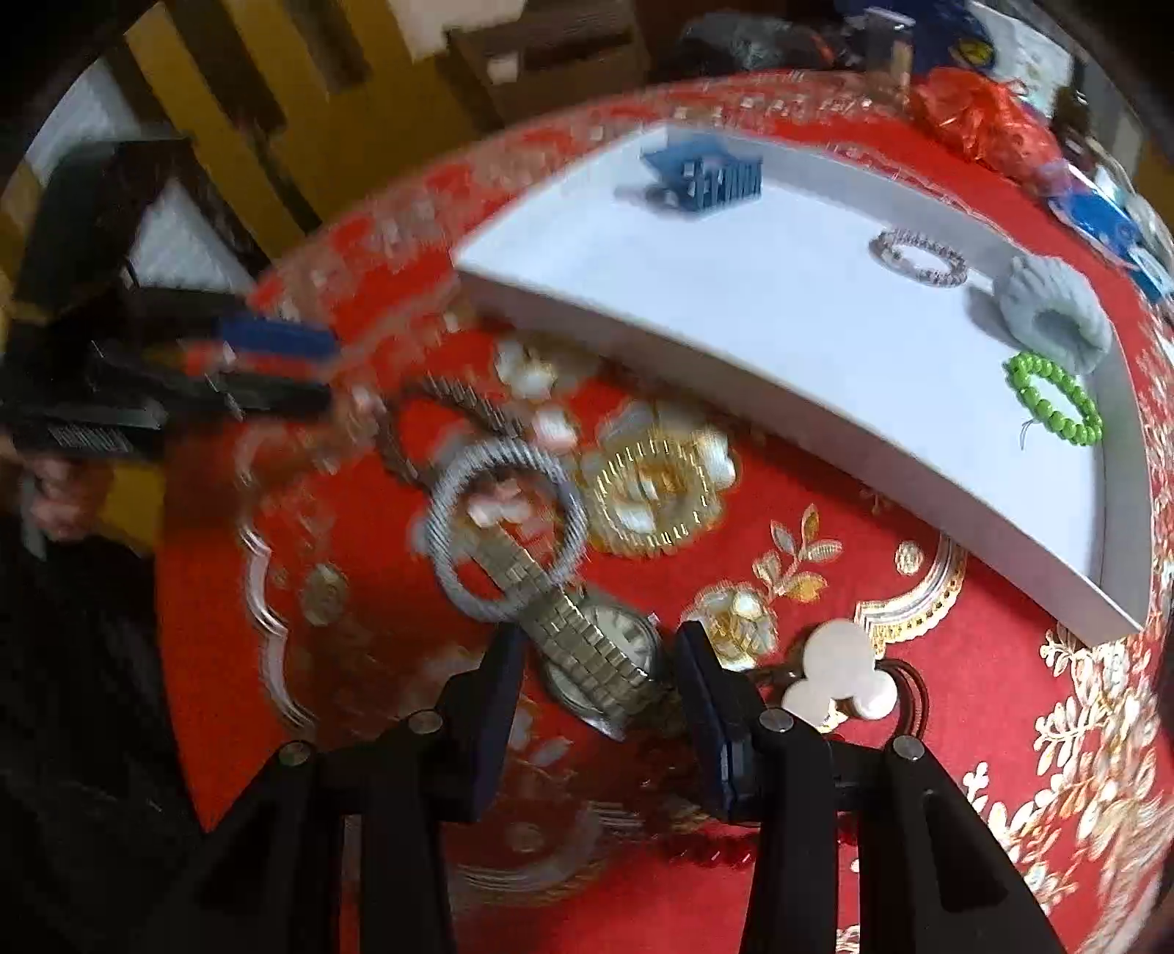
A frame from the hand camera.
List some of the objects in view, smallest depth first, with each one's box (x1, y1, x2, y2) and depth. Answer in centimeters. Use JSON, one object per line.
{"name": "white mouse-shaped hair tie", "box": [781, 619, 898, 727], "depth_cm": 11.4}
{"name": "gold wristwatch", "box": [473, 526, 666, 739], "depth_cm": 12.0}
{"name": "blue plastic hair clip", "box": [219, 313, 338, 362], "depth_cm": 14.5}
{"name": "gold bangle", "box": [586, 432, 721, 556], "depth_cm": 15.4}
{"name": "white shallow box", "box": [453, 126, 1153, 645], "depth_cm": 17.4}

